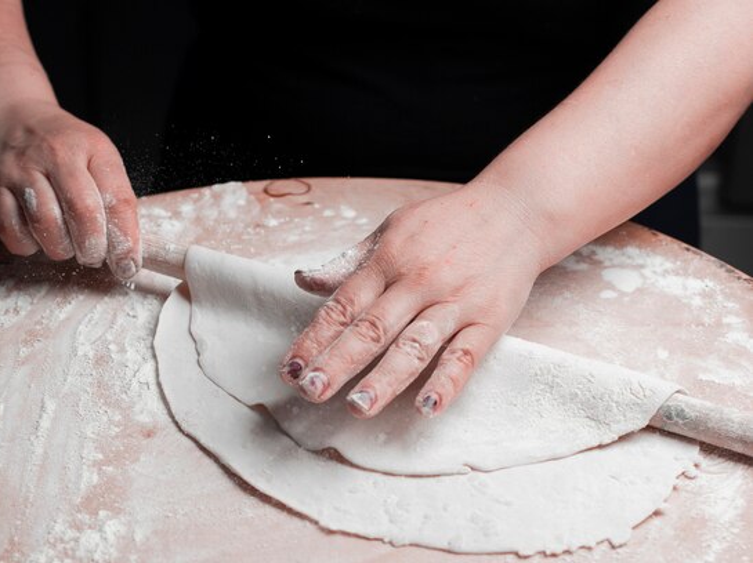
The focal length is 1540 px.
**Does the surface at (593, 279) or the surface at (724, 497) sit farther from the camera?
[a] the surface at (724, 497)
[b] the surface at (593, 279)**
b

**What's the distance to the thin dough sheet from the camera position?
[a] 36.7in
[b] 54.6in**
a

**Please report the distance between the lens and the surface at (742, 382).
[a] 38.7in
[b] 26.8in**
a

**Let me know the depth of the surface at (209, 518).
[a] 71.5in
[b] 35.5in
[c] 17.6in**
b

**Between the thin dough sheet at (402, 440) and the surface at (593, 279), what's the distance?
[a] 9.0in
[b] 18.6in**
a

